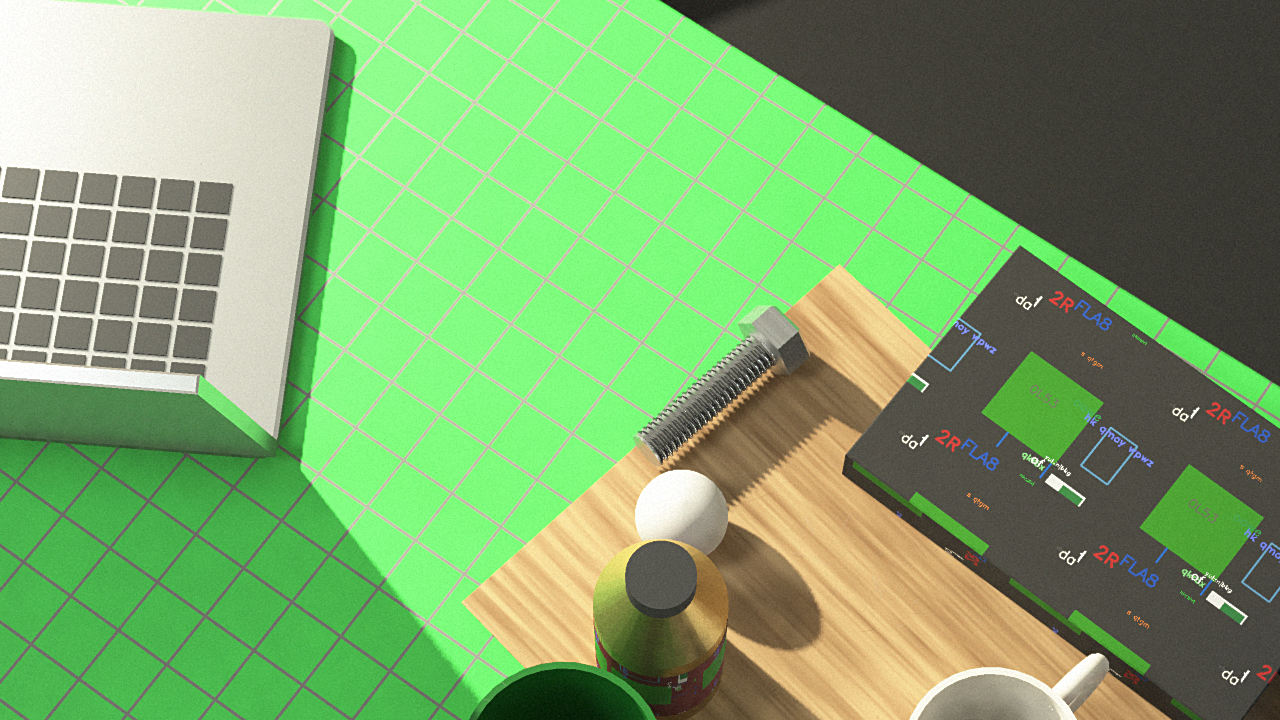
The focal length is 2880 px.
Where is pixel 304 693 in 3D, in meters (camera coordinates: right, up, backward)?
(-0.153, -0.153, -1.315)

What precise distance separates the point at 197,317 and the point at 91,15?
0.575 ft

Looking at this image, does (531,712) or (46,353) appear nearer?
(531,712)

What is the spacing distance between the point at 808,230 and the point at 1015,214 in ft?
2.861

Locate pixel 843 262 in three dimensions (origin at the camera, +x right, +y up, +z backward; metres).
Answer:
(0.099, 0.047, -1.395)

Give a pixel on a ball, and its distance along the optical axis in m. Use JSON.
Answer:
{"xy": [683, 510], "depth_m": 1.302}

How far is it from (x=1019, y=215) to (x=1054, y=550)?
964mm

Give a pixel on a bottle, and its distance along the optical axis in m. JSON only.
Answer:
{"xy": [663, 625], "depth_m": 1.208}

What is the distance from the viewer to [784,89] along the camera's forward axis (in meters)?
1.431

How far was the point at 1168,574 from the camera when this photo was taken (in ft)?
4.280

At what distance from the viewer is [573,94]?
1.430 metres

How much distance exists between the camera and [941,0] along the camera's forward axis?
7.603ft

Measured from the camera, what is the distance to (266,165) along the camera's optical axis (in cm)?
140.2

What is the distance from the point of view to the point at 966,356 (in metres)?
1.345

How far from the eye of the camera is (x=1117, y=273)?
222.7cm

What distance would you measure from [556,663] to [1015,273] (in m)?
0.312

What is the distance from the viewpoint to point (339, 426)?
1.364 meters

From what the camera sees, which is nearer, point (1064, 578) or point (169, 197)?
point (1064, 578)
